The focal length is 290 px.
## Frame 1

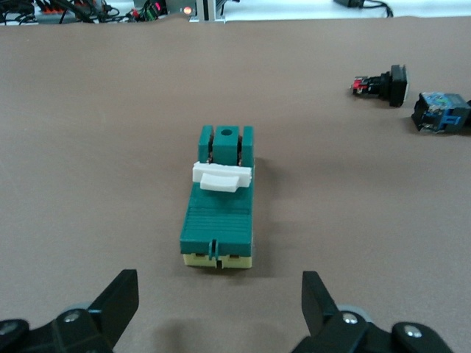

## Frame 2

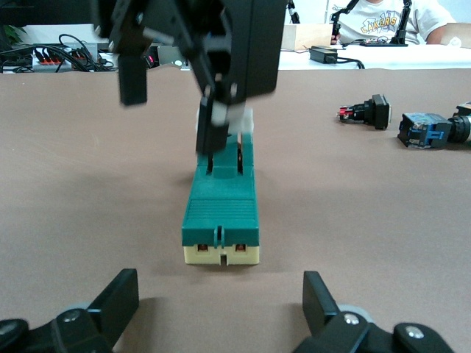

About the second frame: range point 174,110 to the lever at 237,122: 260 millimetres
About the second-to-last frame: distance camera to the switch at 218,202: 188 millimetres
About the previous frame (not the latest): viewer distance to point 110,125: 322 millimetres
